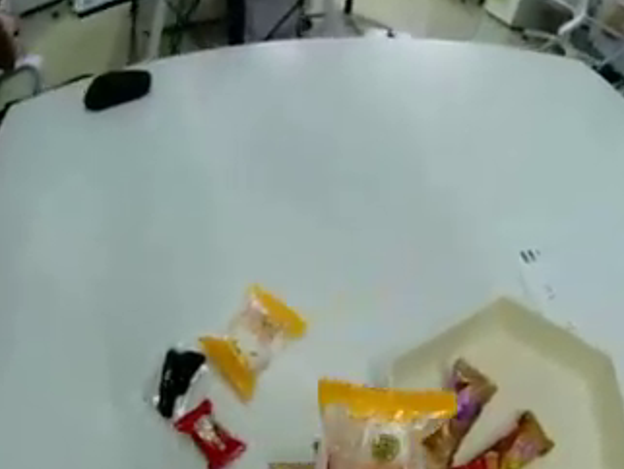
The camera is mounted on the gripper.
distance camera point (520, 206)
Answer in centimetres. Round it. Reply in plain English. The depth of point (520, 206) is 41 centimetres.
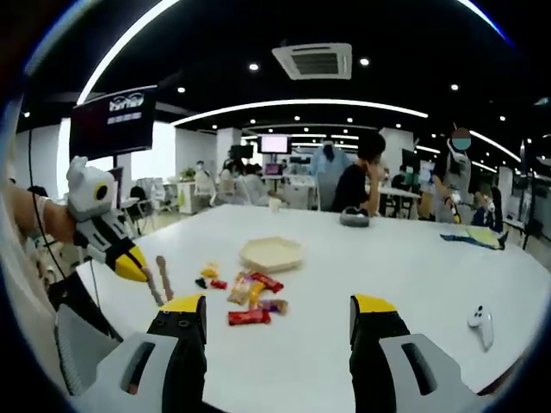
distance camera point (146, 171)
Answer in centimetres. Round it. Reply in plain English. The depth of point (146, 171) is 403 centimetres.
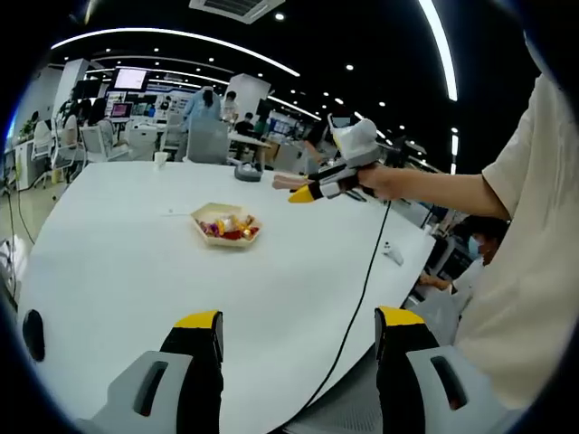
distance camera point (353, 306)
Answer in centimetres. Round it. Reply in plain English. The depth of point (353, 306) is 43 centimetres.
